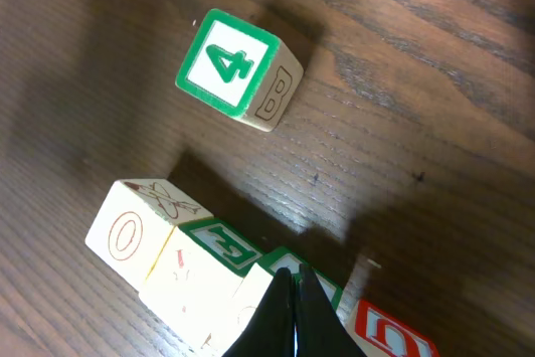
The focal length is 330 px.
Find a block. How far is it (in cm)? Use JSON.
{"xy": [241, 70], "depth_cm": 10.5}
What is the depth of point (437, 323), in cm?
11.3
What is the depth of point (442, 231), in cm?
11.4
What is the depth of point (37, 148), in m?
0.171
